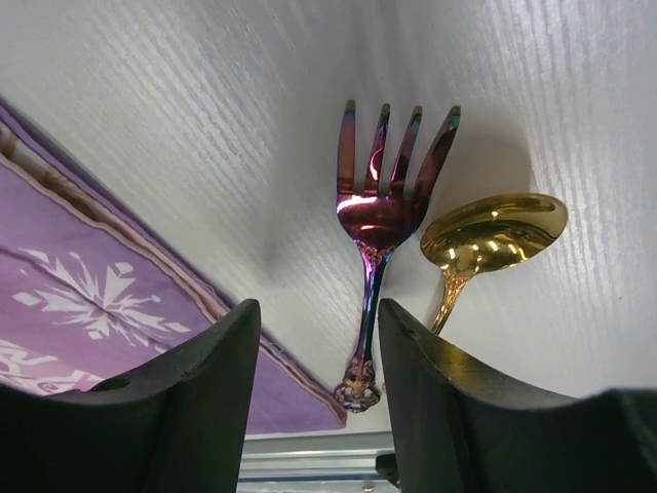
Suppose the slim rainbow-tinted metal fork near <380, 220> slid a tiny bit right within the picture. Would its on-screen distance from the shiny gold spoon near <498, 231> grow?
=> No
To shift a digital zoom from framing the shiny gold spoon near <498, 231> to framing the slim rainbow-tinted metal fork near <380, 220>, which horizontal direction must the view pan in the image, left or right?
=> Left
